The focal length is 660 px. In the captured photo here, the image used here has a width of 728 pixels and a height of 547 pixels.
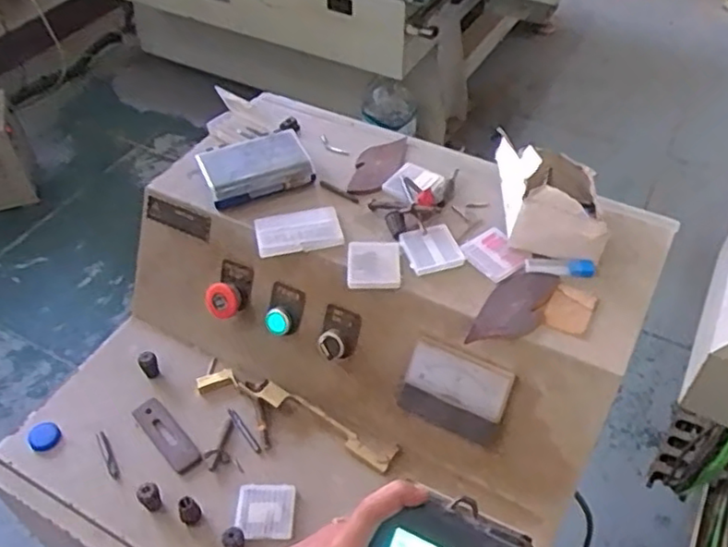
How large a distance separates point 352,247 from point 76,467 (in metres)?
0.366

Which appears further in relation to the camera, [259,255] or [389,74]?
[389,74]

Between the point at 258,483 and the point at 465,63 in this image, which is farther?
the point at 465,63

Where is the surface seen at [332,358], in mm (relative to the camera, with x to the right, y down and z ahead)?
(-33, 88, 696)

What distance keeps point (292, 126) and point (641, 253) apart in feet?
1.432

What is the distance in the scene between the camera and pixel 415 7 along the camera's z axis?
1937 millimetres

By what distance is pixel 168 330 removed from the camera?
807 millimetres

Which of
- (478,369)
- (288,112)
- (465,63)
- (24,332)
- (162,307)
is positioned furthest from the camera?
(465,63)

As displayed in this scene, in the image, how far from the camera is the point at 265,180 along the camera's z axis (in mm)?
744

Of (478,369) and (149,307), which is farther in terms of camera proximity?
(149,307)

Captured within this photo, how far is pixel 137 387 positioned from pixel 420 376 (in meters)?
0.325

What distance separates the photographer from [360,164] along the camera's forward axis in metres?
0.779

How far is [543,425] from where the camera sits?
2.025ft

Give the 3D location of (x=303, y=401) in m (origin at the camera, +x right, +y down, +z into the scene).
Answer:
(-0.067, 0.140, 0.731)

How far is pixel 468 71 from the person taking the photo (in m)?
2.815

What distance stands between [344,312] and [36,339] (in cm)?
169.1

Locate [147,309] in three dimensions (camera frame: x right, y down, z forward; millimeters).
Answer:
(-263, 43, 806)

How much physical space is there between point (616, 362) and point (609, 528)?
1211 millimetres

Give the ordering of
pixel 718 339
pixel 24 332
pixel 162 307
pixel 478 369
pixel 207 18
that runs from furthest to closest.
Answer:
pixel 207 18 > pixel 24 332 > pixel 718 339 > pixel 162 307 > pixel 478 369

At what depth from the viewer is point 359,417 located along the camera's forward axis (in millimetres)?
715

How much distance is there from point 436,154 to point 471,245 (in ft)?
0.534

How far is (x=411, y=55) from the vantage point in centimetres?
212.6

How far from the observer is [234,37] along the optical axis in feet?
8.047
